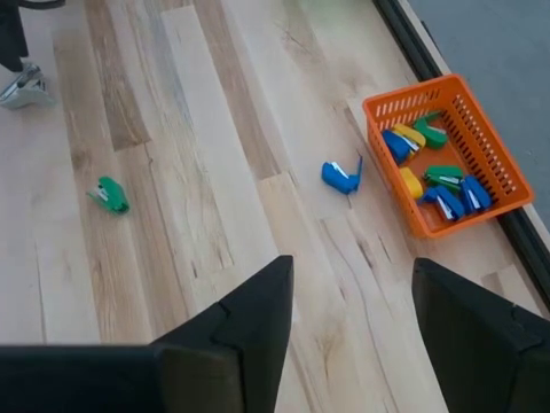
1. Which way should the gripper move sideways to get away from the orange bin at (490, 172), left or right? Format: JSON
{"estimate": "left"}
2. which way from the green stapler is the gripper in the image, left or right? Format: JSON
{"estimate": "right"}
3. With a forward move of 10 centimeters, do the fingertips end up beyond where they'd be level with the green stapler? Format: JSON
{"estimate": false}
